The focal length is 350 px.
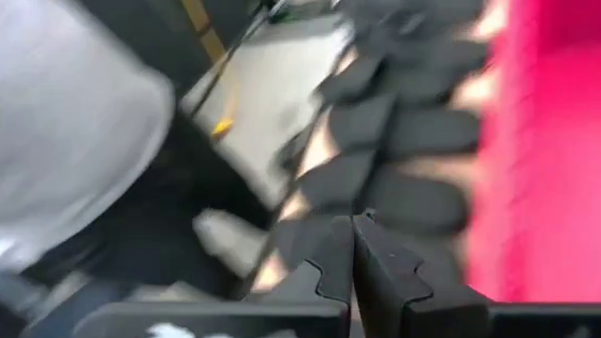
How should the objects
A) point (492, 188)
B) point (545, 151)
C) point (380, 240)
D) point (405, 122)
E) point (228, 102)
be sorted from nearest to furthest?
point (380, 240)
point (492, 188)
point (545, 151)
point (405, 122)
point (228, 102)

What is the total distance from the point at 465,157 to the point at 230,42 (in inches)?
99.37

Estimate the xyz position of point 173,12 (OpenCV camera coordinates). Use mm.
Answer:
(-859, -1064, 2372)

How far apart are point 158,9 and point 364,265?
264.3cm

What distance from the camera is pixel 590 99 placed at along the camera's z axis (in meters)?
0.446

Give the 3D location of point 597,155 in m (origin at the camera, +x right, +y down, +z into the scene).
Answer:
(0.369, -0.017, 0.408)

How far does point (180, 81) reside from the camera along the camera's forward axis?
2.515 metres

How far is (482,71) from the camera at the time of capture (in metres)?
0.550

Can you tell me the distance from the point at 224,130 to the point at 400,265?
2.243 meters

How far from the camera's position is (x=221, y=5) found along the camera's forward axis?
8.458 ft

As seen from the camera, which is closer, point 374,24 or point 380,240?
point 380,240

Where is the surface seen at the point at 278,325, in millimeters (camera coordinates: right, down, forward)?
(-2, 16, 34)

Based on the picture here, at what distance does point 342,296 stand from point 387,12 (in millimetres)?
677

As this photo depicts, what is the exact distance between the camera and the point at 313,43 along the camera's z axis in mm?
2320

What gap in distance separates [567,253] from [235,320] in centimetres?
45.9

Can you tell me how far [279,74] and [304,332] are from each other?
2.357 meters

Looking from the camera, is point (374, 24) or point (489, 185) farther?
point (374, 24)

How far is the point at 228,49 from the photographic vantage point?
2.700 meters

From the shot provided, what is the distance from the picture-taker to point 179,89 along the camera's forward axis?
252.5 centimetres

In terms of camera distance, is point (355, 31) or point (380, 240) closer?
point (380, 240)

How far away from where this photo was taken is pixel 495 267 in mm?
220

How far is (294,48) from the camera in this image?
7.830 ft

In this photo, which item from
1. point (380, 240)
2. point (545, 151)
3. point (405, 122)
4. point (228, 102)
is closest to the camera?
point (380, 240)
